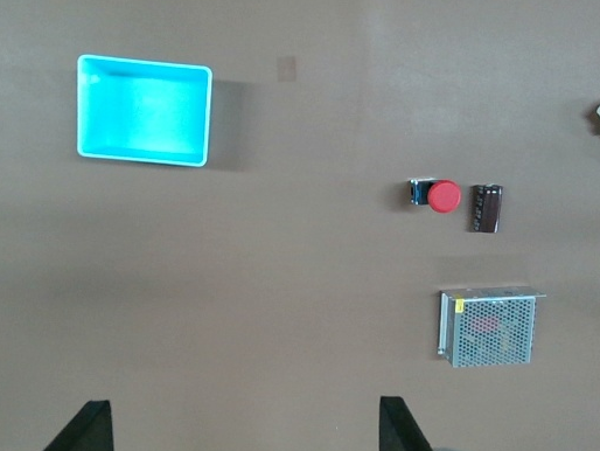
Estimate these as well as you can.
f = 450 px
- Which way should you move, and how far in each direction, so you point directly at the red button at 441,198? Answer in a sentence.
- The offset is 201 mm right and 76 mm up.
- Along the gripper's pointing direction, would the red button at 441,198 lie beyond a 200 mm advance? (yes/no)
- Yes
